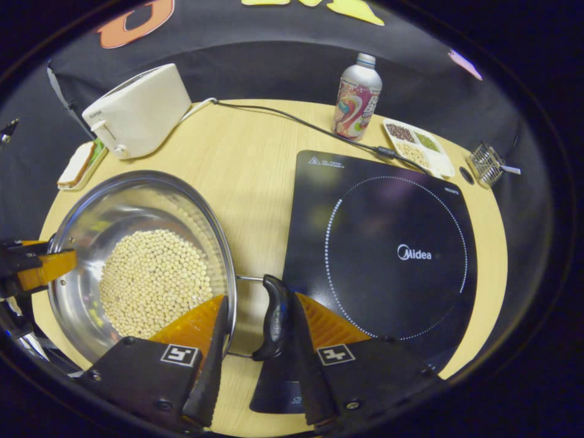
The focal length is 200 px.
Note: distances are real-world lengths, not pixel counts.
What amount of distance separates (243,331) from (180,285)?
0.287 ft

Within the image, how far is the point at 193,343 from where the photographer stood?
0.070m

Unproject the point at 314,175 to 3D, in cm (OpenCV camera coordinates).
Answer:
(2.7, -5.6, 22.0)

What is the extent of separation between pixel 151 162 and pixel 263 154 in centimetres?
20.9

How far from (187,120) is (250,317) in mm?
455

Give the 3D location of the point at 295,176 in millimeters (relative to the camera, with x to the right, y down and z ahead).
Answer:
(6, -54, 219)

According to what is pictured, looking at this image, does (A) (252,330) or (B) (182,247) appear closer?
(A) (252,330)

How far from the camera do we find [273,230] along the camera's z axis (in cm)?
23.3

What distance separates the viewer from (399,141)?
0.326 metres

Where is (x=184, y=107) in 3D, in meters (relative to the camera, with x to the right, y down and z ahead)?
(-0.233, -0.301, 0.338)

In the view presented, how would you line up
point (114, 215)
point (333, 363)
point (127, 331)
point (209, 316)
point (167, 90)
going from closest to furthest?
point (333, 363)
point (209, 316)
point (127, 331)
point (114, 215)
point (167, 90)

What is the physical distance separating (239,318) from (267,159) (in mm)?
250

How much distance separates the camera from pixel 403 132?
34.8 cm

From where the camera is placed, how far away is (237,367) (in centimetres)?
14.6

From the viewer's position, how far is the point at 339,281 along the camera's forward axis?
16.8 centimetres

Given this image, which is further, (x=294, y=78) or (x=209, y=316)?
(x=294, y=78)

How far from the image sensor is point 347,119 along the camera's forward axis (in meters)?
0.290

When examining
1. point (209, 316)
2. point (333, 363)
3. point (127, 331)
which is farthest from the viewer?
point (127, 331)

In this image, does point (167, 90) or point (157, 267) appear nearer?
point (157, 267)

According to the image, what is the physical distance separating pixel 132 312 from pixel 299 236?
0.689ft

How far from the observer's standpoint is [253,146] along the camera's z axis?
0.307 meters

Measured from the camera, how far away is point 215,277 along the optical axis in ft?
0.573

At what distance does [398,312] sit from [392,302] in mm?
15
